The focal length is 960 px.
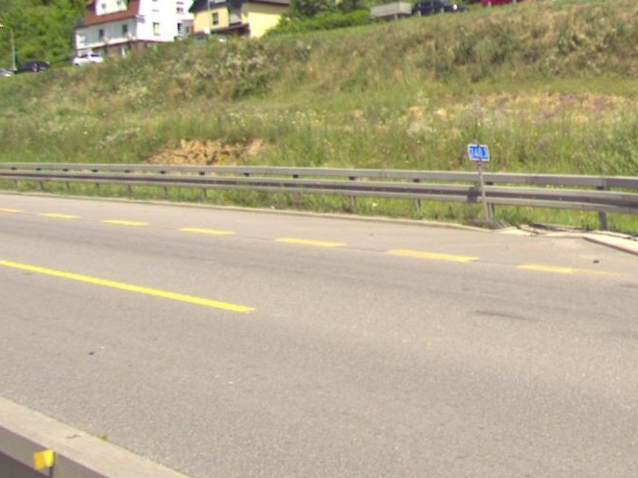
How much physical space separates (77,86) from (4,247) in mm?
62363

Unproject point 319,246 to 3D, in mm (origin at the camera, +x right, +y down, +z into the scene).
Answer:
(29, 102, 14657)

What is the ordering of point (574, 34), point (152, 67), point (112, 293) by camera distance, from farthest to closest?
point (152, 67) > point (574, 34) > point (112, 293)

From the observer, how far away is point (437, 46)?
53427mm

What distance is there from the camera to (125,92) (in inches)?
2737

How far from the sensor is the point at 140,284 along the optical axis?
36.7 feet

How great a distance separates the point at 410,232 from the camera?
1674cm

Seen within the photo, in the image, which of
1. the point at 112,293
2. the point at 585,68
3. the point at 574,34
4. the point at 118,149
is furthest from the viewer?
the point at 574,34

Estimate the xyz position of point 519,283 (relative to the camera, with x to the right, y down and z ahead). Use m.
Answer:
(2.06, 0.47, 9.87)

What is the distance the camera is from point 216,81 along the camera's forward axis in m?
64.8

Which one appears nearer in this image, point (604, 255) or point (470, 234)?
point (604, 255)

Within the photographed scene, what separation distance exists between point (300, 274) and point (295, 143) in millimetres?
19375

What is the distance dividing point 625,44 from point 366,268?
119ft

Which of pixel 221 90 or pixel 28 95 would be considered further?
pixel 28 95

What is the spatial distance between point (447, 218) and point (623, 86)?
26795 mm

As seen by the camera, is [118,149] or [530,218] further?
[118,149]

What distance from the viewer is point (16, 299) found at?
1060 cm

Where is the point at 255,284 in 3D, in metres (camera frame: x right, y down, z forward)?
(-0.64, 0.46, 10.93)

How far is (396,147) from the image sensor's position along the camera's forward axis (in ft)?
87.4

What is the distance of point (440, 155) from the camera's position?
2496 cm

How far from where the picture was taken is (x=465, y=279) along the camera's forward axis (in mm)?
10510

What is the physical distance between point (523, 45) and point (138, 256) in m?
38.2

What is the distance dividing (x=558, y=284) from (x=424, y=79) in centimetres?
4273
